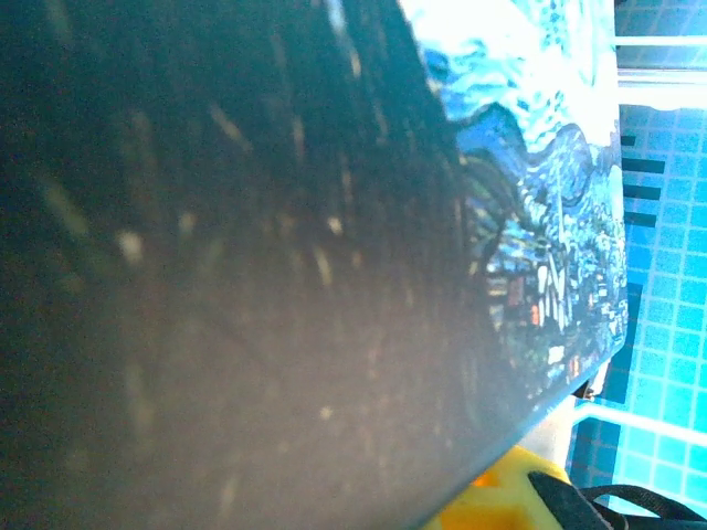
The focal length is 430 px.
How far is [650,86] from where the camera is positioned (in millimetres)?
652

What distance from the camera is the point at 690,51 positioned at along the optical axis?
601 mm

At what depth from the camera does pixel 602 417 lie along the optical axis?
605 mm

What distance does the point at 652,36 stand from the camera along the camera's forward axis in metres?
0.59

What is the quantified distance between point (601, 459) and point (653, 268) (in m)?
0.28

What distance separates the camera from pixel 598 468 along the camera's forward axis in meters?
0.59

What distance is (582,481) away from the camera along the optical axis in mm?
596

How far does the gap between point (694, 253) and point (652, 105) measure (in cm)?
24.2

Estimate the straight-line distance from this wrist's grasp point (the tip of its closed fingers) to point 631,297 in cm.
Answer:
67.1

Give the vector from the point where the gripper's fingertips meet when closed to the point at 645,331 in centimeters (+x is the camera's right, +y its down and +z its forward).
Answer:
(41.8, 6.3, 51.8)

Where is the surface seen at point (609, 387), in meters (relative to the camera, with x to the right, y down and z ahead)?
(0.366, 0.176, 0.610)

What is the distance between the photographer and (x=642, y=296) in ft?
2.04

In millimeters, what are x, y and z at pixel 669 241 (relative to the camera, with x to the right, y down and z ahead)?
(466, -34, 626)

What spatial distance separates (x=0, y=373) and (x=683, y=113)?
85.6 cm

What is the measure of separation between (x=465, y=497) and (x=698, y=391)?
0.70 m

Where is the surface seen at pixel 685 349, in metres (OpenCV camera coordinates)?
(0.462, 0.118, 0.591)

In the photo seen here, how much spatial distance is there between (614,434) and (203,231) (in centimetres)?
71.7

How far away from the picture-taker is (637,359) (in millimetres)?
607

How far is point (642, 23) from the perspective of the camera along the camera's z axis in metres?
0.58

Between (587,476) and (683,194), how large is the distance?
43.4cm
